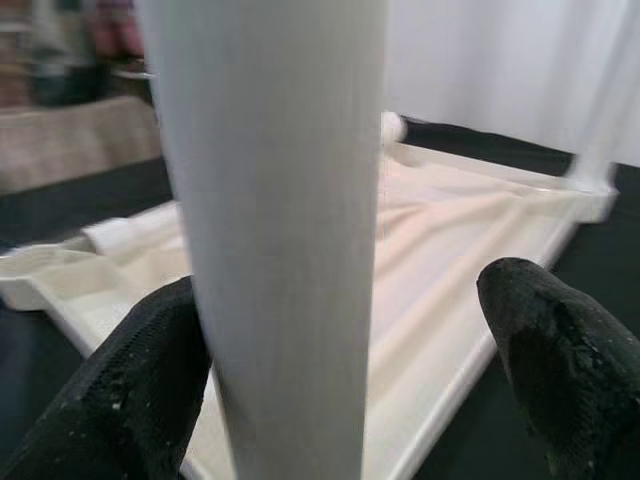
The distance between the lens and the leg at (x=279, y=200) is 5.8 centimetres.
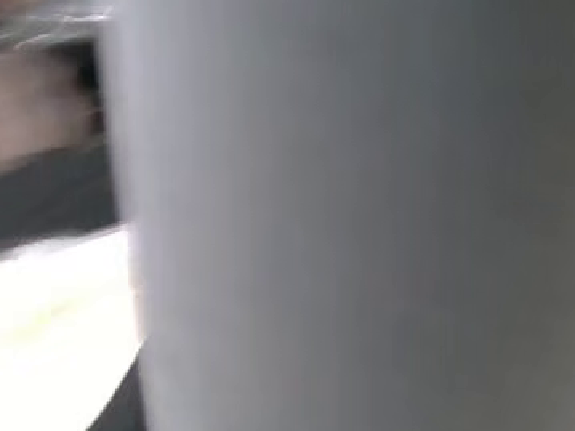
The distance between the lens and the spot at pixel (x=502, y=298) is 5.8 centimetres.
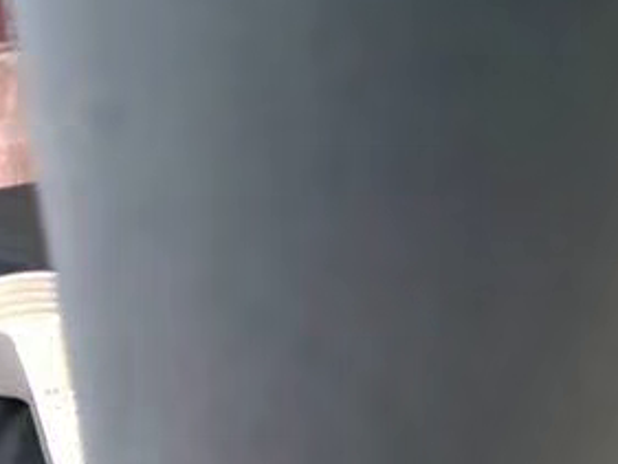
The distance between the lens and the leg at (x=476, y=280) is 5.2 centimetres.
